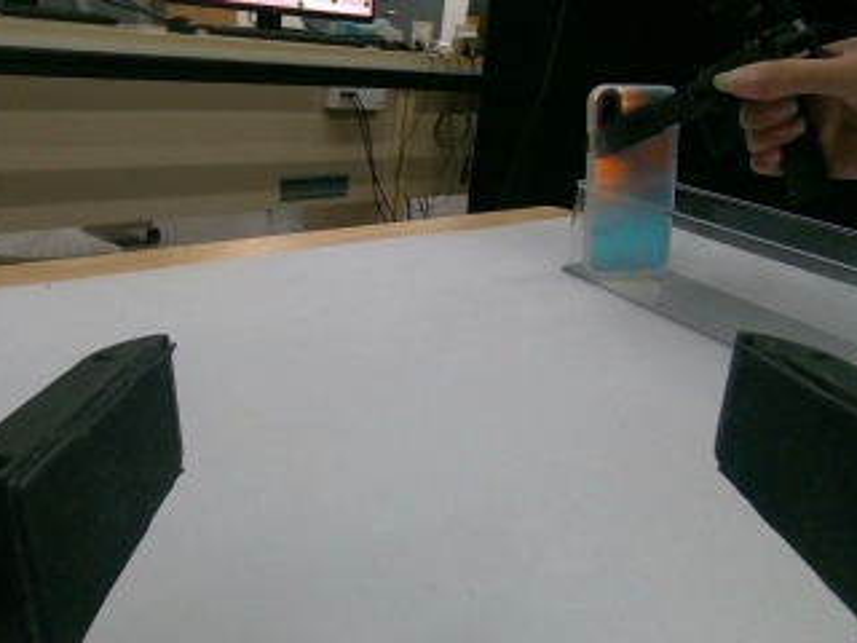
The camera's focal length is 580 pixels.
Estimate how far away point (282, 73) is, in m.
1.199
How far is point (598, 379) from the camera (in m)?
0.327
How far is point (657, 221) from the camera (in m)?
0.437
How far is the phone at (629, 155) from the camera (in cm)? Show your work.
Actual span ≈ 14.0 cm
Opposite edges: (629, 84), (629, 271)
Span in the image = 271 - 84 = 187 px
Distance = focal length · actual span / span in the image = 580 · 14.0 / 187 = 43.4 cm
